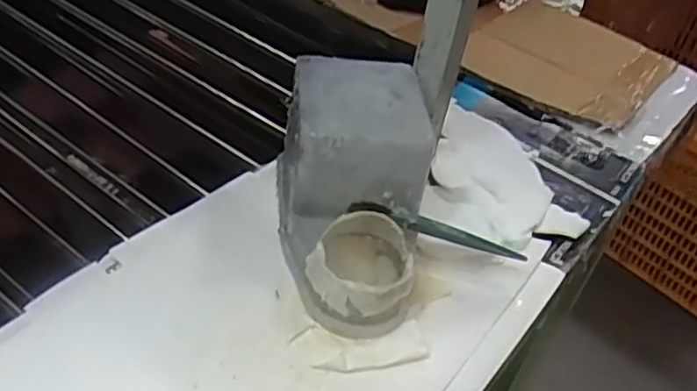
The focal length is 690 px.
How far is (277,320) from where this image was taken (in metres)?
0.49

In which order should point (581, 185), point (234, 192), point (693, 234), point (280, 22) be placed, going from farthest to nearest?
1. point (693, 234)
2. point (280, 22)
3. point (581, 185)
4. point (234, 192)

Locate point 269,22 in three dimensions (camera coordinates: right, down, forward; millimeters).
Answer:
(-112, -244, 969)

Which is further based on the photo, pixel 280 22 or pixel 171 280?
pixel 280 22

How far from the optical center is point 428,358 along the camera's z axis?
485 mm

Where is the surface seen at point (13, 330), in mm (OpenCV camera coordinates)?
(-220, 89, 452)

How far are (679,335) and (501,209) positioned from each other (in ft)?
3.98

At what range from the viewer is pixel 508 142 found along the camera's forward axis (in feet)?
2.34

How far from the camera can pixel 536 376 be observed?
1307 millimetres

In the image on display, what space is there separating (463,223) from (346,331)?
157 millimetres

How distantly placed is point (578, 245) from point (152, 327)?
365mm

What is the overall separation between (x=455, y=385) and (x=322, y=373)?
92 millimetres

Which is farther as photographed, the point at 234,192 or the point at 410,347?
the point at 234,192

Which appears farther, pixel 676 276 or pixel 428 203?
pixel 676 276

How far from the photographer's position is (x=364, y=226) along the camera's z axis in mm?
528

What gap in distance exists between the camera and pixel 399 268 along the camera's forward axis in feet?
1.65

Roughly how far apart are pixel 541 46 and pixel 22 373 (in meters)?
0.69

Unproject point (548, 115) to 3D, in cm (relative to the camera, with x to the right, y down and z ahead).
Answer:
(21.3, -8.6, 73.2)

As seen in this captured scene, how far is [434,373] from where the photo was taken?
0.48 m

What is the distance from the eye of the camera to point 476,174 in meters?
0.65

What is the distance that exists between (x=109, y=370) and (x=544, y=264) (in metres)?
0.35

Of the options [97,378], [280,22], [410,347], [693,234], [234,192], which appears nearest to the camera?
[97,378]

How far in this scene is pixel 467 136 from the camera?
70.1 cm
